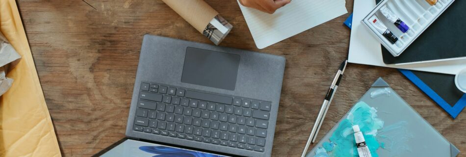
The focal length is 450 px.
How far apart are the silver laptop keyboard at 202,117 and the laptop key at 209,97 in real space, point to point (meters)? Return JSON.
Answer: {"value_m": 0.044}
Can you estimate how far the laptop trackpad at 210,68 is from the paint tube at 383,29 (meters)? Return JSON.
Answer: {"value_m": 0.370}
Quick one: depth of the laptop key at 209,97 (meters)? Return JSON.
Answer: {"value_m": 0.957}
Compared to 0.03 metres, is the paint tube at 383,29 wider? Return JSON.
Answer: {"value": false}
